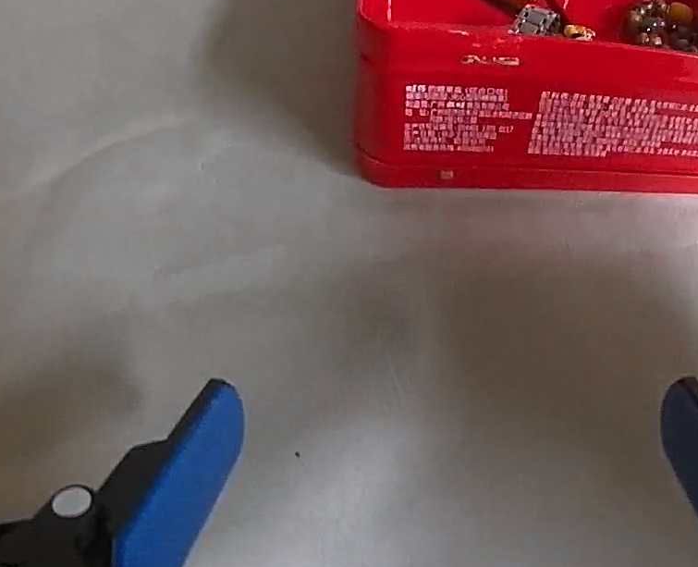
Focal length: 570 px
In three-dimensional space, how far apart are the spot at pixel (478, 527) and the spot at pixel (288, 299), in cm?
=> The distance separating the spot at pixel (478, 527) and the spot at pixel (288, 299) is roughly 9.2 cm.
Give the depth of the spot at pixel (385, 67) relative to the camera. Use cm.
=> In camera coordinates, the spot at pixel (385, 67) has a depth of 16.6 cm.
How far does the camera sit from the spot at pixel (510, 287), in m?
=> The camera is separated from the spot at pixel (510, 287) by 0.185 m.
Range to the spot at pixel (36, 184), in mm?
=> The estimated depth of the spot at pixel (36, 184) from the camera is 223 mm.
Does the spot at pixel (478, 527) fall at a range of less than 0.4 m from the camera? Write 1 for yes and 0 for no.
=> 1
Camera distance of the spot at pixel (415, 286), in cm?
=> Looking through the camera, the spot at pixel (415, 286) is about 18.7 cm away.
